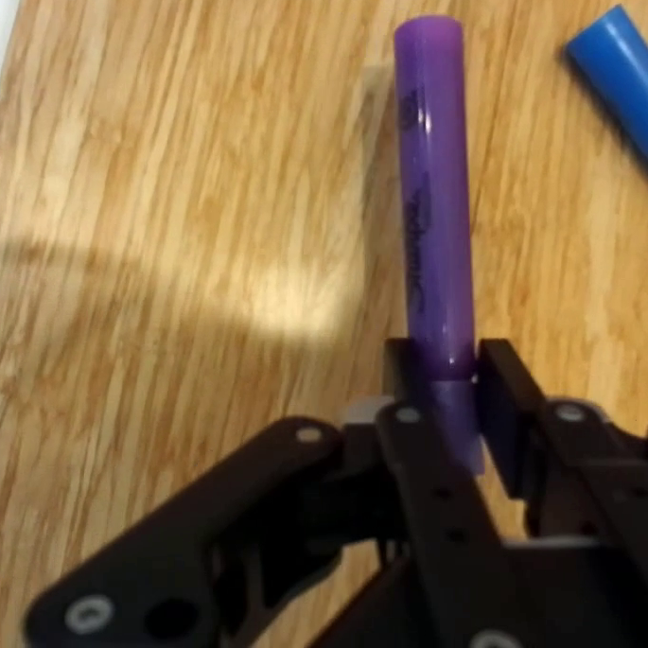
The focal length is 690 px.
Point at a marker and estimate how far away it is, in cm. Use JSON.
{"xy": [437, 194], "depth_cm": 16.6}
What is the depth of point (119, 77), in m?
0.190
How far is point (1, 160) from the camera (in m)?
0.184
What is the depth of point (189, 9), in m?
0.195
